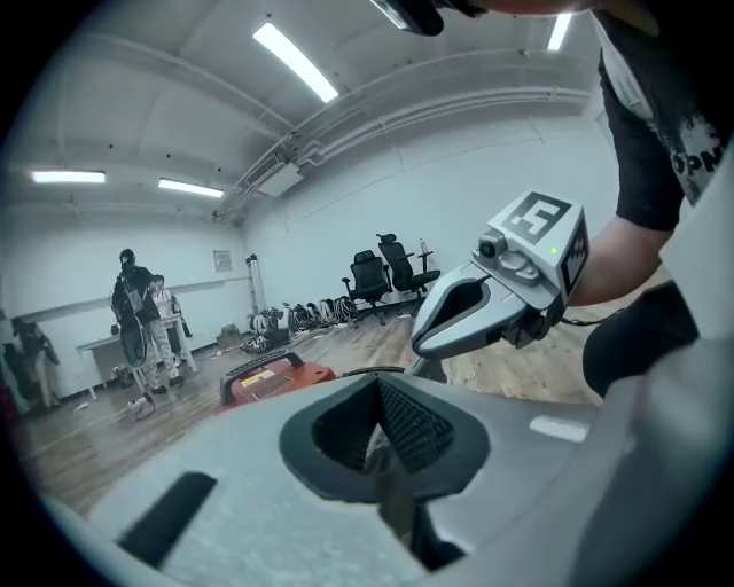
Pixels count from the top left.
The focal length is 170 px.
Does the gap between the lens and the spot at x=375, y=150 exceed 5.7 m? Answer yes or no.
No
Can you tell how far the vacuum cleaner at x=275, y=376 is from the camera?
Approximately 0.27 m
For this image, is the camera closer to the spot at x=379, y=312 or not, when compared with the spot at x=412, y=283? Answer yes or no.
No
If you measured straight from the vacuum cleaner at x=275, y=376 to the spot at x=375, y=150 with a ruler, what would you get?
Approximately 3.65 m
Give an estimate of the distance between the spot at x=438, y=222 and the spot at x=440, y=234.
Approximately 0.19 m
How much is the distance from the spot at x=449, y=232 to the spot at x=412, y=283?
Approximately 1.05 m
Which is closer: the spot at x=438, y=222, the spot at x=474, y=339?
The spot at x=474, y=339
